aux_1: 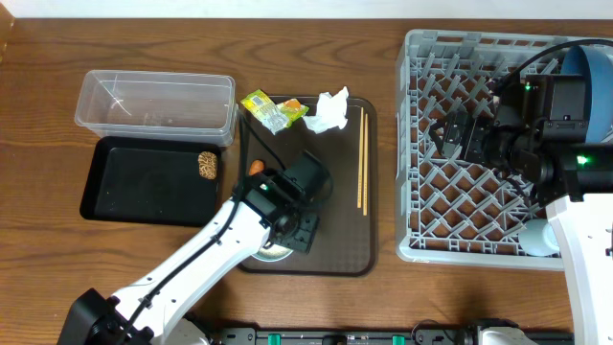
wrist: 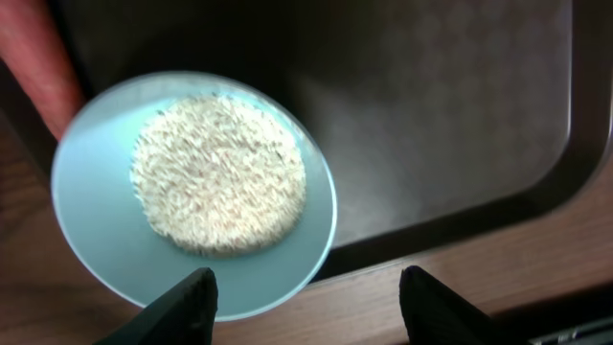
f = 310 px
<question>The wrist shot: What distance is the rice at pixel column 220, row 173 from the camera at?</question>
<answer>6.4 inches.</answer>
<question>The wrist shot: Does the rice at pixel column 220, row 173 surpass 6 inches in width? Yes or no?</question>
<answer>No.</answer>
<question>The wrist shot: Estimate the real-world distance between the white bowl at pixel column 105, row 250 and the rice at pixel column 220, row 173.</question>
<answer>2.5 inches.</answer>
